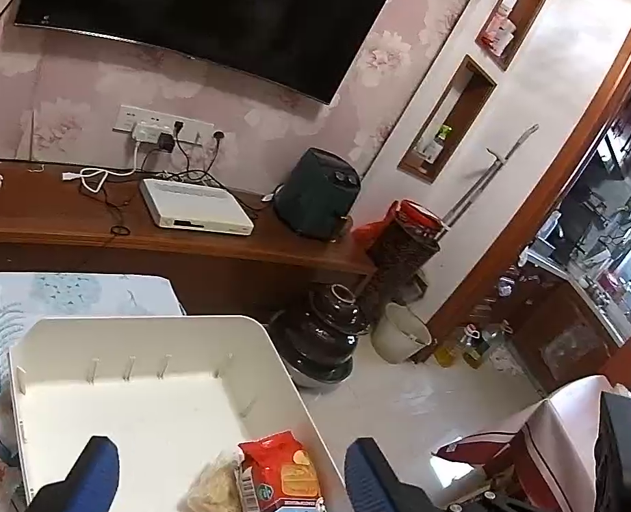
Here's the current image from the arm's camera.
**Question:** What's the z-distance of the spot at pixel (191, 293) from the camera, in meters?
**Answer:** It's about 1.316 m away.

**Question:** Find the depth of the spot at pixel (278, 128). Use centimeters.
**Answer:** The spot at pixel (278, 128) sits about 154.1 cm away.

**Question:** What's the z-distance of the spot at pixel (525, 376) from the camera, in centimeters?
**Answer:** Somewhere near 275.5 cm.

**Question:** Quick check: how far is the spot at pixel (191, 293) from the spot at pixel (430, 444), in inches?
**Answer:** Best guess: 46.1 in.

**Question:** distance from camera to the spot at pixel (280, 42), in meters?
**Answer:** Estimated at 1.260 m.

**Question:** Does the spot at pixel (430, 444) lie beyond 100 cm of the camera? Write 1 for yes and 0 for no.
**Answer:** 1

